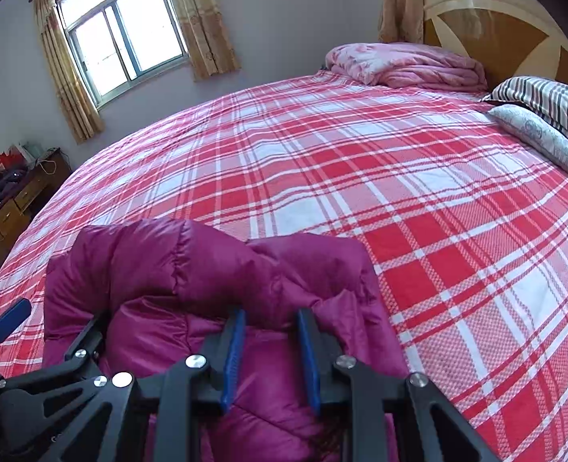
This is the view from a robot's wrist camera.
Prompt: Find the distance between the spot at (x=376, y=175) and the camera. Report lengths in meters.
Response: Approximately 0.250m.

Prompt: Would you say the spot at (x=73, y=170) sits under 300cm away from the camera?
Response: Yes.

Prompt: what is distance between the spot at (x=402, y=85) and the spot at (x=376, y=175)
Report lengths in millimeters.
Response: Approximately 543mm.

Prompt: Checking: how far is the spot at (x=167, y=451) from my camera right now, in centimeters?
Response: Approximately 3.4cm.

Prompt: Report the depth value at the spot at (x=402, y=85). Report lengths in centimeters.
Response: Approximately 56.7cm.

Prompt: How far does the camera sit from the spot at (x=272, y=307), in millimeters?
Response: Approximately 109mm.

